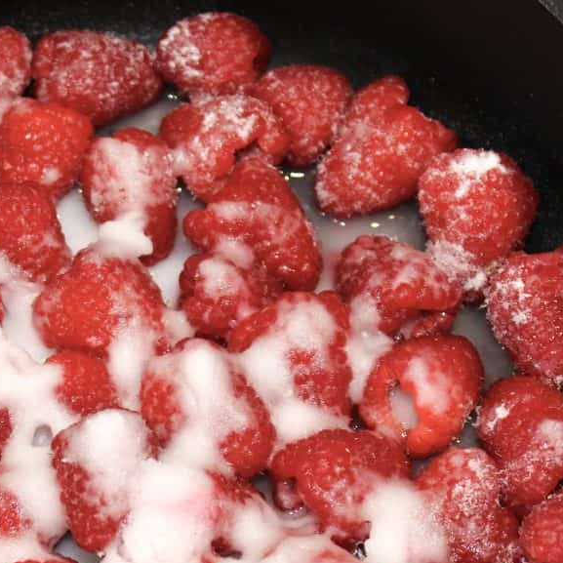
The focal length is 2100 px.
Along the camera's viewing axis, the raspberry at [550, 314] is 0.37 metres out.
